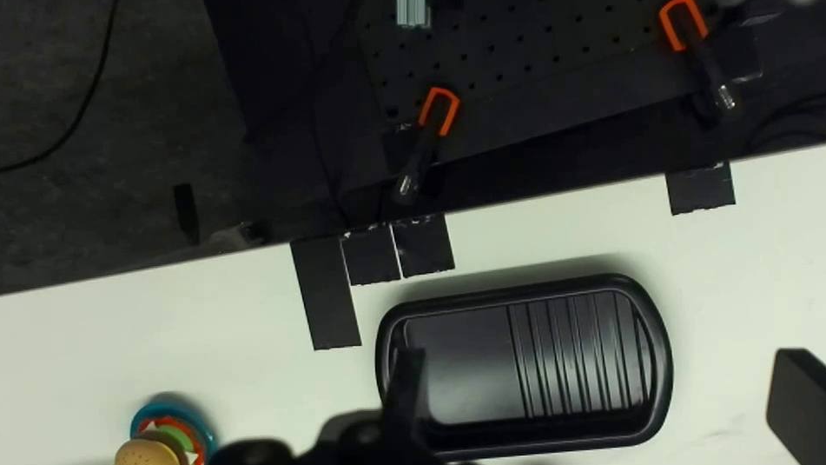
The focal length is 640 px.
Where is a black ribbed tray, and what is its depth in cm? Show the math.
Pixel: (530, 368)
Edges: (516, 287), (531, 454)
Apparent size = sqrt((531 - 516)^2 + (454 - 287)^2) = 168 px
True size ≈ 15.1 cm
Distance = focal length * true size / apparent size = 640 * 15.1 / 168 = 57.5 cm
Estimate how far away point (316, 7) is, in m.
0.536
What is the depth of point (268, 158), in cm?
58.3
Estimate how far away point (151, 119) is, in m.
1.505
